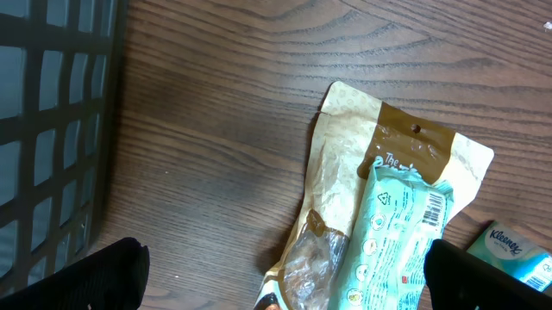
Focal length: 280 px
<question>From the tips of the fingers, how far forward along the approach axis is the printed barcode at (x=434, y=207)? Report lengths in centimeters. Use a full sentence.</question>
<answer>Depth-wise, along the approach, the printed barcode at (x=434, y=207) lies in front of the fingers by 10.4cm.</answer>
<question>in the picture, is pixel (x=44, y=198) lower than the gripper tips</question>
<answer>No.</answer>
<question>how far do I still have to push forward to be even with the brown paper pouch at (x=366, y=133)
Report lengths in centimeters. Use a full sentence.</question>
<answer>The axial distance from the jaws to the brown paper pouch at (x=366, y=133) is 13.0cm.</answer>
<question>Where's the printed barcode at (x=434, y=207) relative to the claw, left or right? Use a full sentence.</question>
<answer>In this image, the printed barcode at (x=434, y=207) sits on the gripper's right.</answer>
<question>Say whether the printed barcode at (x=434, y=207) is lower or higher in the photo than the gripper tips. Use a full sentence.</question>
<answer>The printed barcode at (x=434, y=207) is higher in the photo.</answer>
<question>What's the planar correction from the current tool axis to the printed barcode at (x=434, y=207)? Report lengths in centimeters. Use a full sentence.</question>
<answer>The sideways and vertical offset from the gripper's axis to the printed barcode at (x=434, y=207) is 12.1cm to the right and 5.8cm down.</answer>
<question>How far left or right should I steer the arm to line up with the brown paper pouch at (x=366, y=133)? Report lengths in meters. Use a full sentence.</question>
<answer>The lateral offset of the brown paper pouch at (x=366, y=133) from the gripper fingertips is 0.069m to the right.</answer>
